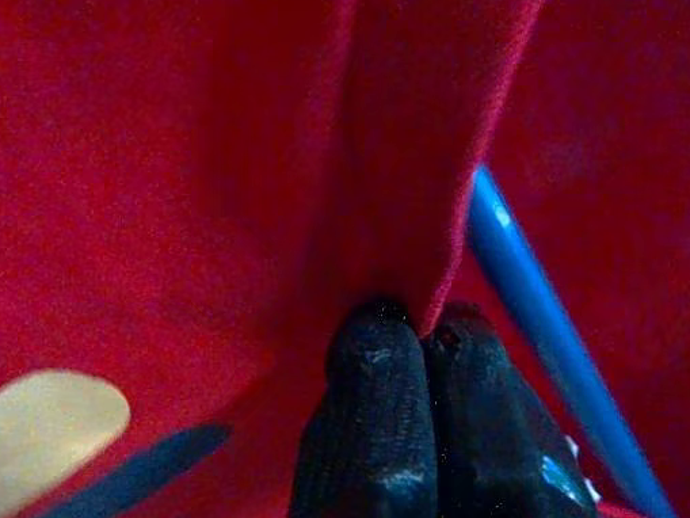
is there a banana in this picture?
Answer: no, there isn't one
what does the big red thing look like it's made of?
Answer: some kind of fabric
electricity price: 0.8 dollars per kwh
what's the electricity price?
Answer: 0.8 dollars per kwh
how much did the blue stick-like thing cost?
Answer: can't tell from the photo
Is the red shirt at column 202, row 157 more remote from the camera than point column 510, row 441? Return a boolean.
Answer: True
